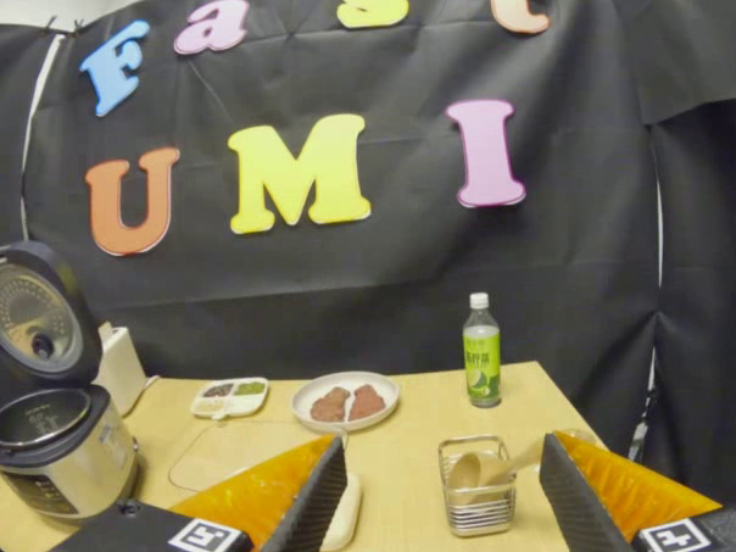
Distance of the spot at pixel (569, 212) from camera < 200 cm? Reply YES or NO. YES.
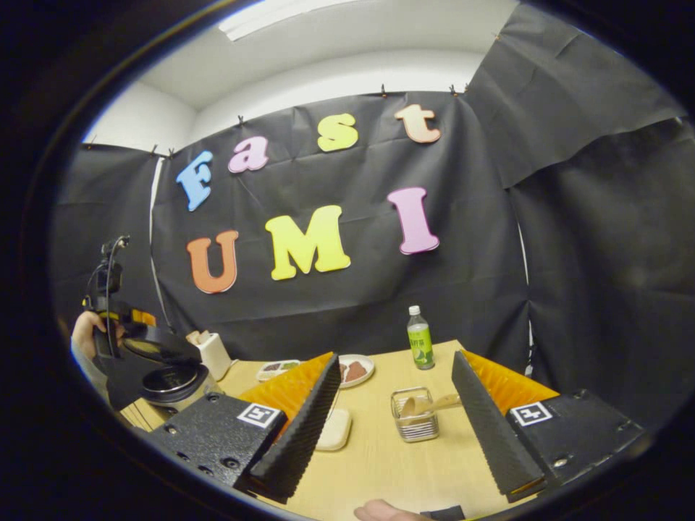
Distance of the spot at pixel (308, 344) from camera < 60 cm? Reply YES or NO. NO.
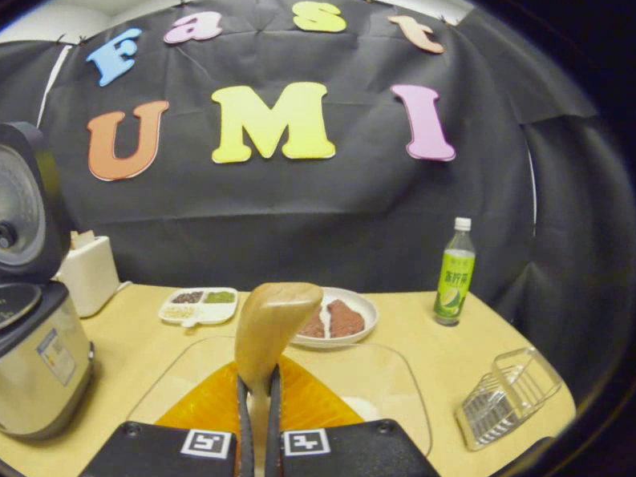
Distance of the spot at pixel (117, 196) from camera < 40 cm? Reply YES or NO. NO.
